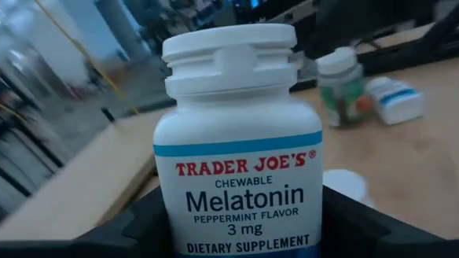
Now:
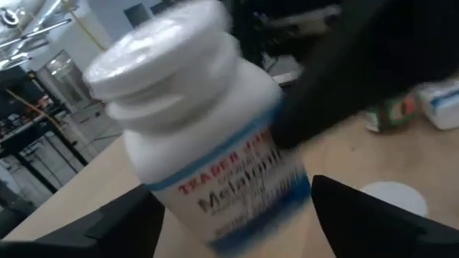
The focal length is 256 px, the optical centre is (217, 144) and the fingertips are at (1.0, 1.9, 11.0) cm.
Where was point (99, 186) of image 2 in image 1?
[86, 183]
